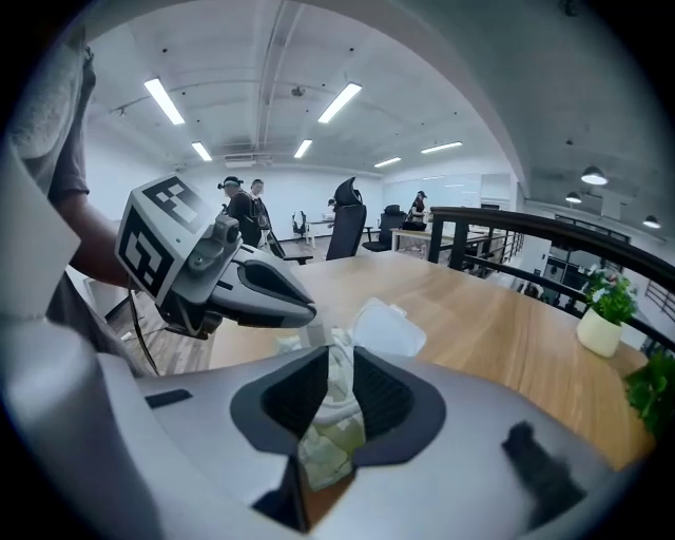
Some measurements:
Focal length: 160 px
Find the depth of the crumpled white wet wipe. Round it. If something is missing from the image, reply 'null'.

about 0.1 metres

What is the depth value of the point at <336, 147>? Round it.

about 4.8 metres

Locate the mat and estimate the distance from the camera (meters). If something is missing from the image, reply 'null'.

null

What's the distance to the point at <321, 184> from the camera position? Round it.

about 5.4 metres

